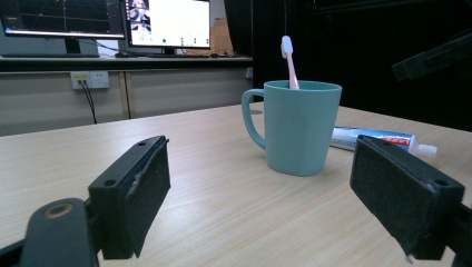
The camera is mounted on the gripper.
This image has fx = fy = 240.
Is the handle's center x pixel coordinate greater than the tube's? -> no
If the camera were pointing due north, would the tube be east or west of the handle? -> east
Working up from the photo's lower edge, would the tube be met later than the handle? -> no
